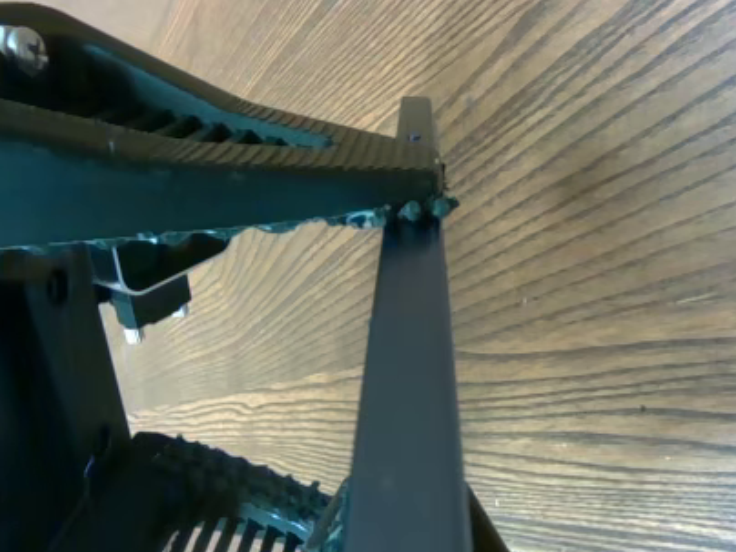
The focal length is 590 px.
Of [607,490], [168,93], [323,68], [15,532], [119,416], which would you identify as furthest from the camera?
[323,68]

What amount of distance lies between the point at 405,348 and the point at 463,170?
182 millimetres

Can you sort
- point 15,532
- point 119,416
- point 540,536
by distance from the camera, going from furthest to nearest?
point 119,416, point 15,532, point 540,536

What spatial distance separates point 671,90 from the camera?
177 millimetres

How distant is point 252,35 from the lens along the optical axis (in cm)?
43.8

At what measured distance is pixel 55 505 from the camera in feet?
0.434

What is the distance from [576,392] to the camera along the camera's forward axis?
21.0cm

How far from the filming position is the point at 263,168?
0.072 meters

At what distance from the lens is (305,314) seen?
1.255 ft

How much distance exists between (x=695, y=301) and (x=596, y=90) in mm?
80

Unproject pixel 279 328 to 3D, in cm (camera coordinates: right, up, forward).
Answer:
(-6.0, -3.7, 41.4)

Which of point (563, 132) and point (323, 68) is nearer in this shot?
point (563, 132)

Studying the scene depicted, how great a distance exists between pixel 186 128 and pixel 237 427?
0.427 metres

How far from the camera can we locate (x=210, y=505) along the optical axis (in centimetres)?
13.8

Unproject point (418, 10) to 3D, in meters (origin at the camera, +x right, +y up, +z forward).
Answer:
(0.024, 0.125, 0.279)

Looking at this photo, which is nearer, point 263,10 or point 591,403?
point 591,403

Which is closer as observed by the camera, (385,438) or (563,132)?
(385,438)

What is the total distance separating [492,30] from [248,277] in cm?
27.8

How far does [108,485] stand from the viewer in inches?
5.55

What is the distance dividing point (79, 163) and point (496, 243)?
0.639 feet

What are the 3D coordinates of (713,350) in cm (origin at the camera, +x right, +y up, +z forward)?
(10.4, -2.2, 16.8)

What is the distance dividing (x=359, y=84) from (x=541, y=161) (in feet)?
0.448

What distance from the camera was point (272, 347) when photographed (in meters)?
0.427
